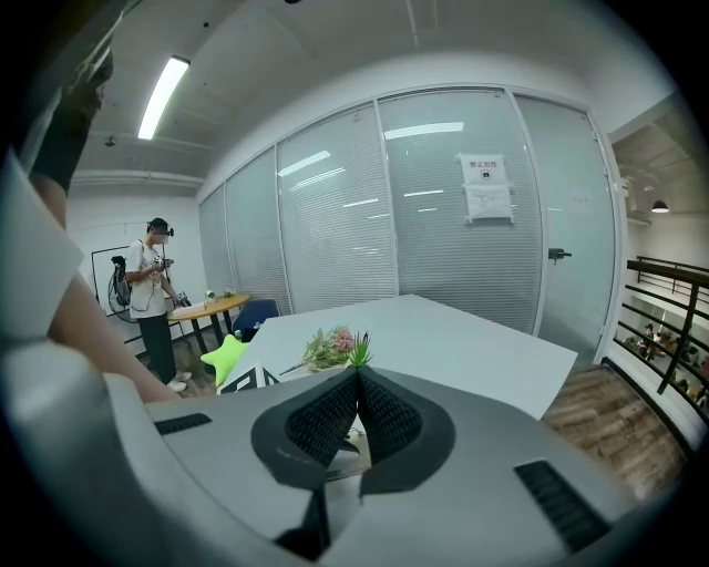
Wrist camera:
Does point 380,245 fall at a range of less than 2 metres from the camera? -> yep
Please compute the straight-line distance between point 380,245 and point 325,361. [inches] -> 37.0 inches
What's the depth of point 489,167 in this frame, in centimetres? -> 80.3 centimetres
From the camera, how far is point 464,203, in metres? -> 0.932 metres
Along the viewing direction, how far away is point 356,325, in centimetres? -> 75.4 centimetres
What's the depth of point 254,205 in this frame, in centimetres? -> 159.7 centimetres
